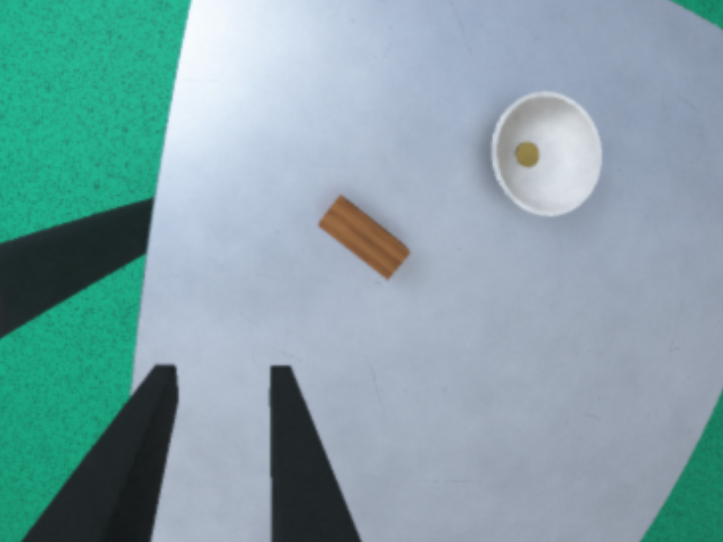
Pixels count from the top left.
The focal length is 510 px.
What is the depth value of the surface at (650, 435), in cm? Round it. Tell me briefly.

Approximately 44 centimeters.

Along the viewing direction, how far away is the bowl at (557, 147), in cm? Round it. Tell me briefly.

About 37 centimeters from the camera.

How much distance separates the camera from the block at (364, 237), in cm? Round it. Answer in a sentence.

That's 36 centimeters.

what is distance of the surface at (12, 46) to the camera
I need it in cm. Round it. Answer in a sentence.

The camera is 88 centimeters from the surface at (12, 46).

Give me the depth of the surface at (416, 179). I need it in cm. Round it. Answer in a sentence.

I'd estimate 37 centimeters.

